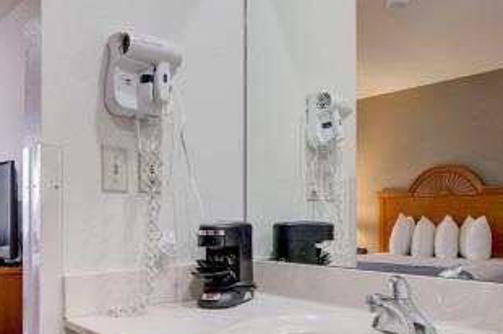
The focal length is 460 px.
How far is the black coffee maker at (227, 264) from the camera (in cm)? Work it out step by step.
Edges: (223, 221), (223, 308)
Actual size ~ 24.7 cm
Size in the image = 308 - 221 = 87 px
Distance from the camera = focal length * actual size / size in the image = 460 * 24.7 / 87 = 130.6 cm
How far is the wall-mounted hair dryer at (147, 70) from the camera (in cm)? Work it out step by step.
Edges: (138, 35), (138, 118)
Actual size ~ 21.4 cm
Size in the image = 118 - 35 = 83 px
Distance from the camera = focal length * actual size / size in the image = 460 * 21.4 / 83 = 118.6 cm
